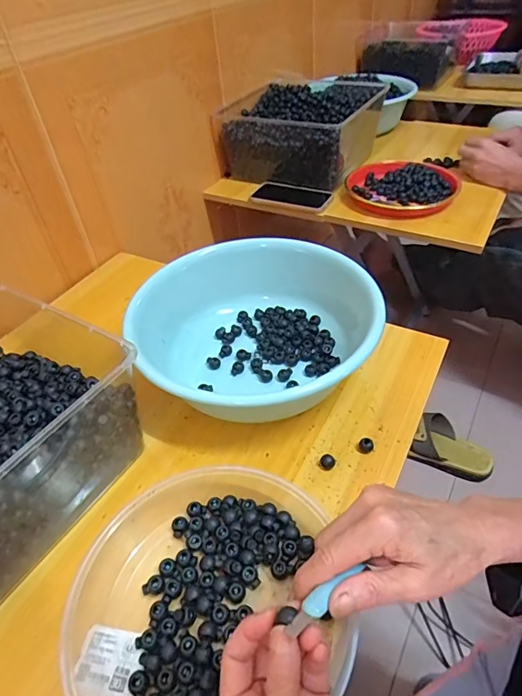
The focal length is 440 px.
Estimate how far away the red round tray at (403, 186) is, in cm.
89.1
